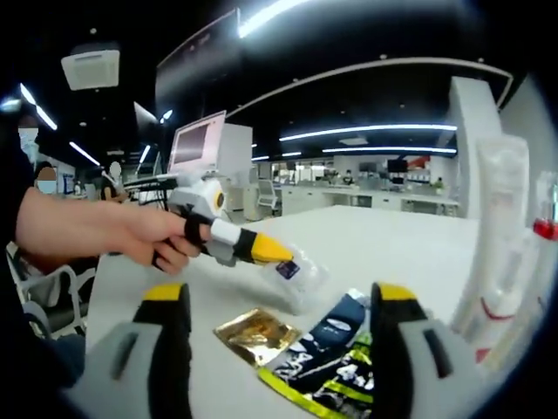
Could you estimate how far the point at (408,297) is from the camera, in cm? Roughly 7.2 cm.
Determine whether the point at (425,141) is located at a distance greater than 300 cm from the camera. Yes.
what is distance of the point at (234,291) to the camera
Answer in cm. Roughly 22.9 cm.
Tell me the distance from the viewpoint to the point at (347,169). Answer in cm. Roughly 508.7 cm.
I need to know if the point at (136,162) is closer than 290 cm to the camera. No.
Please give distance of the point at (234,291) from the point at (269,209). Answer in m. Roughly 3.444 m.
